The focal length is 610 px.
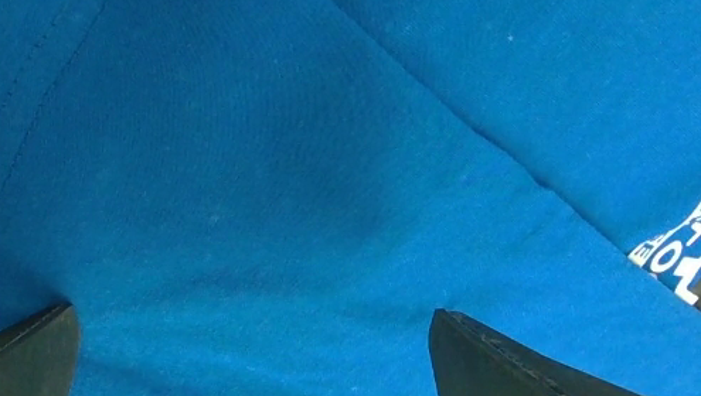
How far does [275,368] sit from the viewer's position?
0.182m

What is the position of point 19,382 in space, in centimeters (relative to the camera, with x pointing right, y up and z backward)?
(-6.1, -3.4, -10.4)

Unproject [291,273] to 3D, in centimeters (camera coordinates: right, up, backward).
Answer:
(-1.7, -2.1, -16.7)

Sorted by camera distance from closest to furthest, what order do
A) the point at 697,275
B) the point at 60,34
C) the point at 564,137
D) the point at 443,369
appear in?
the point at 60,34
the point at 443,369
the point at 564,137
the point at 697,275

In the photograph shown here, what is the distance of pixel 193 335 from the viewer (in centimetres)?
16.2

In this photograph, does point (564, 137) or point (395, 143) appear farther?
point (564, 137)

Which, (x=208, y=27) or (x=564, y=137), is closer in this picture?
(x=208, y=27)

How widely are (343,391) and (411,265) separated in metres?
0.050

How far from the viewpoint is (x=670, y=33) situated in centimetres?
18.4

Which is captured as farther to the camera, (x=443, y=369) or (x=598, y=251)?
(x=598, y=251)

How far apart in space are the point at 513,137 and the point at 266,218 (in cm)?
7.3

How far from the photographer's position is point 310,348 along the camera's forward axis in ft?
0.606

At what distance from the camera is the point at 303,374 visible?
0.189 metres

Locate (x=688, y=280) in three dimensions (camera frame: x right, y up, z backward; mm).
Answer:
(133, -34, -262)

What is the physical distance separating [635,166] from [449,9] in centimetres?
9.6

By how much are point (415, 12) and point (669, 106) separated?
9.9 cm

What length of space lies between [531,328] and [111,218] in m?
0.161

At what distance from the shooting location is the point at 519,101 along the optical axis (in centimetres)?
17.3

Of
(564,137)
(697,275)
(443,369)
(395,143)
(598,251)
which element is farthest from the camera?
(697,275)

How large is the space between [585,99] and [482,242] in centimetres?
4.9

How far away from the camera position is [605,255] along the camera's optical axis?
22.2 centimetres

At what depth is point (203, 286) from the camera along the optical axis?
0.153 metres

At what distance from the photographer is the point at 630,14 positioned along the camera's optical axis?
0.174 metres
